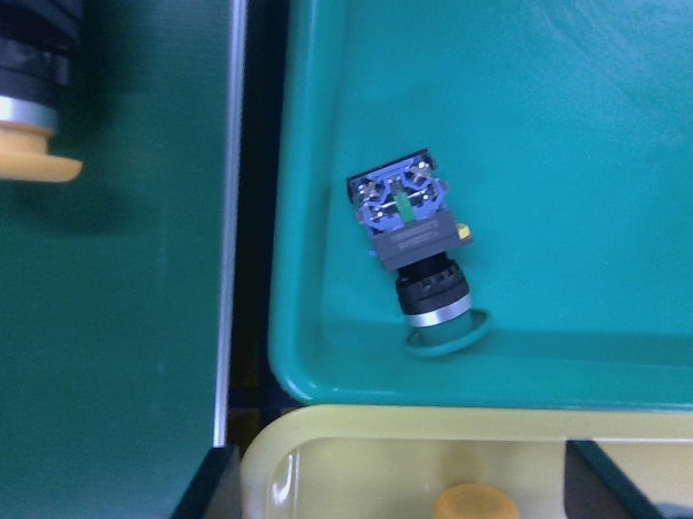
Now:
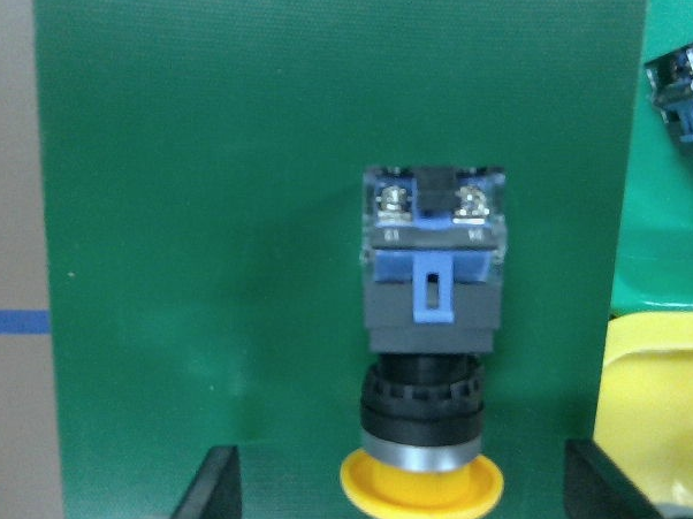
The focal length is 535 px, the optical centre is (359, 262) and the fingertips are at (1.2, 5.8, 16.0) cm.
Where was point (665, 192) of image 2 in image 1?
[374, 292]
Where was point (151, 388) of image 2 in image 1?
out of view
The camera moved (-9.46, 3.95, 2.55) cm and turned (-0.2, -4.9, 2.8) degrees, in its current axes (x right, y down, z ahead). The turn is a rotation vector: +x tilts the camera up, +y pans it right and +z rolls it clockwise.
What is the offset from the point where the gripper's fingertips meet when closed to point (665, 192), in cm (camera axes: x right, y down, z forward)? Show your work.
In image 1: (374, 292)
Lens distortion: small
With the camera's turn undone = (374, 292) rotated by (0.2, 4.9, -2.8) degrees = (421, 288)
Parallax in x = 421 − 665 = -244 px
Pixels from centre = 421 − 359 = 62 px
Depth = (focal length × move right − pixels from centre × move ahead) / parallax = (535 × (-9.46) − 62 × 2.55) / (-244) = (-5061.1 − 158.1) / (-244) = -5219.2 / (-244) = 21.4 cm
Right of the camera = (x − centre x) × depth / focal length = (665 − 359) × 21.4 / 535 = 12.2 cm
Down from the camera = (y − centre y) × depth / focal length = (192 − 262) × 21.4 / 535 = -2.8 cm
Offset = (right, down, depth) − fingertips = (12.2, -2.8, 21.4) − (1.2, 5.8, 16.0) = (11.0, -8.6, 5.4) cm
Between the fingers? no
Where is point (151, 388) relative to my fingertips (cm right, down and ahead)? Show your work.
In image 1: out of view, so can't triangulate
Depth by eye ≈ 14.5 cm
Right of the camera = (x − centre x) × depth / focal length = (151 − 359) × 14.5 / 535 = -5.6 cm
Down from the camera = (y − centre y) × depth / focal length = (388 − 262) × 14.5 / 535 = 3.4 cm
Offset = (right, down, depth) − fingertips = (-5.6, 3.4, 14.5) − (1.2, 5.8, 16.0) = (-6.8, -2.4, -1.5) cm
Between the fingers? no
